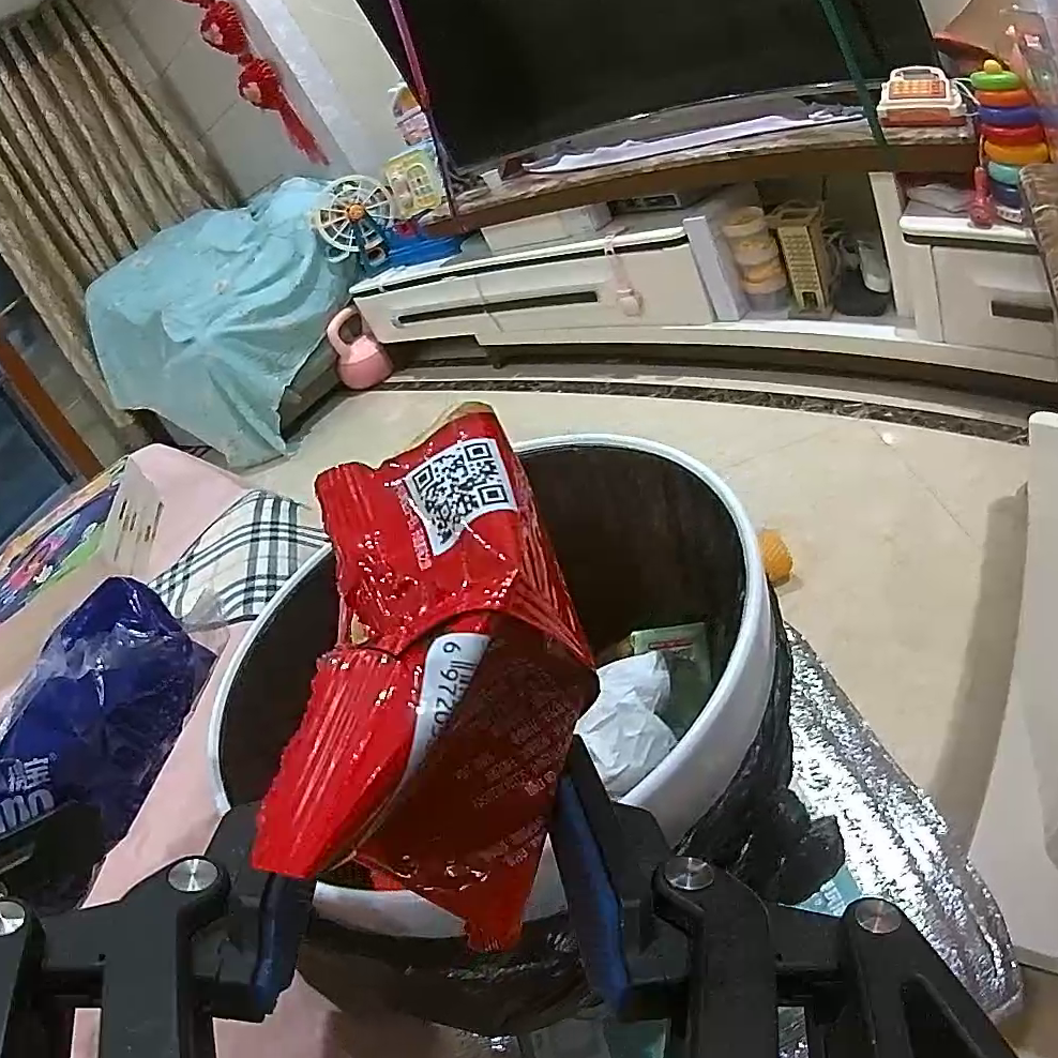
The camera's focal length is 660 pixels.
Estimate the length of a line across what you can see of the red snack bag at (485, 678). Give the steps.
Real span ≈ 3.8 cm
Opposite edges: (331, 651), (592, 697)
Span in pixels = √((592 − 331)² + (697 − 651)²) = 265 px
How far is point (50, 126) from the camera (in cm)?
188.5
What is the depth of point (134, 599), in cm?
16.1
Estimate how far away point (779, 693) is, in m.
0.165
